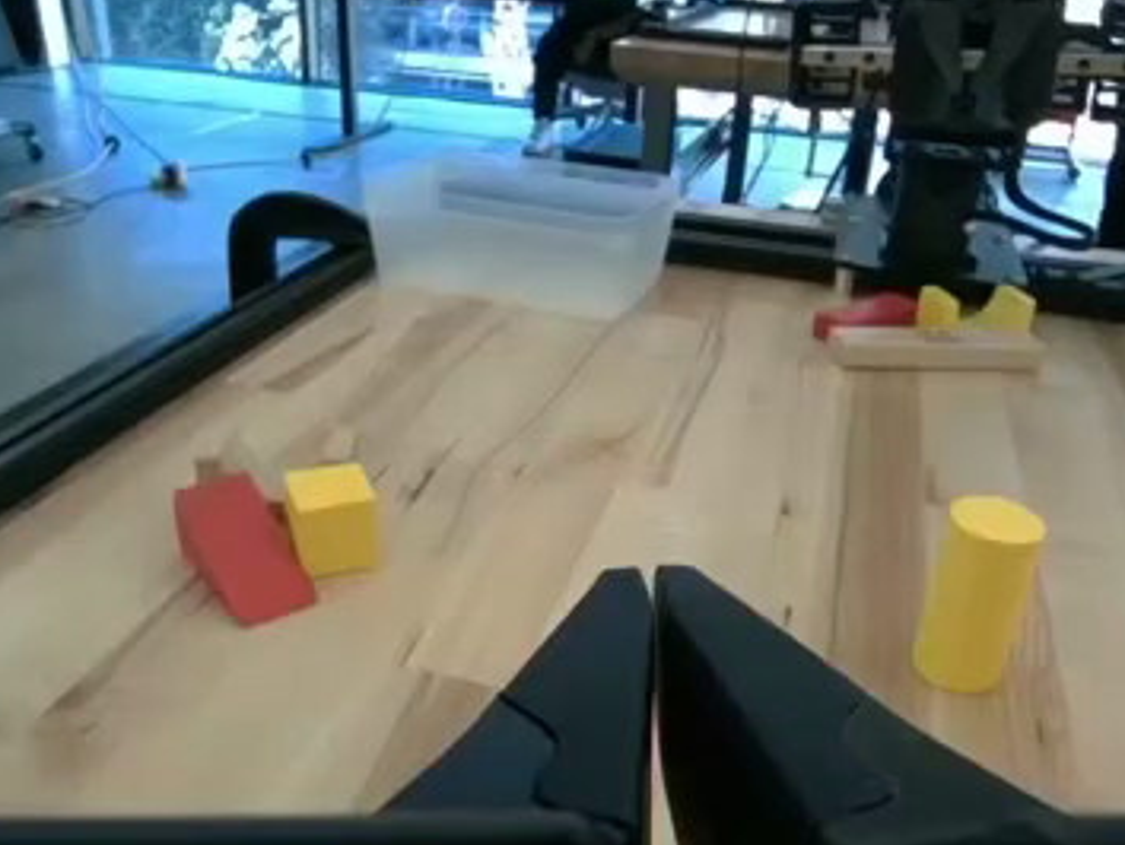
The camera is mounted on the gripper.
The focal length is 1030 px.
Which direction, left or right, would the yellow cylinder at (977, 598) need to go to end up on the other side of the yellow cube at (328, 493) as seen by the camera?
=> left
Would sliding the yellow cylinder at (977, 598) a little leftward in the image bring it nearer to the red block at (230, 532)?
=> yes
